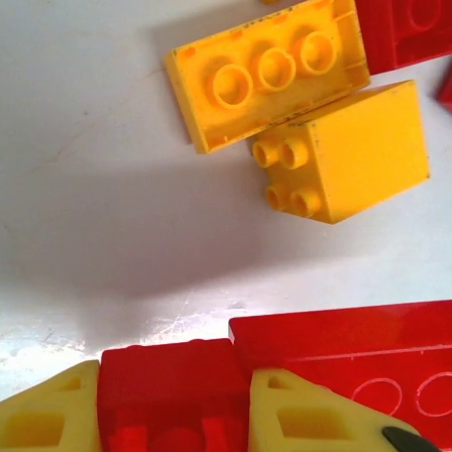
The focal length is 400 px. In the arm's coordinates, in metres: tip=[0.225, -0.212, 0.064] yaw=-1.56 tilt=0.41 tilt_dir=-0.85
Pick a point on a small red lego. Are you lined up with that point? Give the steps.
Small red lego: pixel (174, 398)
Going straight down, the gripper lands at: (175, 388)
Error right in the picture ≈ -0.006 m
Error up in the picture ≈ 0.009 m, after correcting for the viewing angle (in raw pixels, the point is below the landing spot)
Picture right, in the arm's axes = (cos(yaw), sin(yaw)) = (cos(-1.56), sin(-1.56)) = (0.011, -1.000)
Picture up, in the arm's axes = (-sin(yaw), cos(yaw)) = (1.000, 0.011)
Move = error right · picture right + error up · picture up = -0.006 · (0.011, -1.000) + 0.009 · (1.000, 0.011) = (0.009, 0.006) m
New position = tip + move = (0.225, -0.212) + (0.009, 0.006) = (0.234, -0.206) m
Distance to move = √(0.009² + 0.006²) = 0.011 m
Lined up (within 0.02 m)? 0.011 < 0.02, so yes
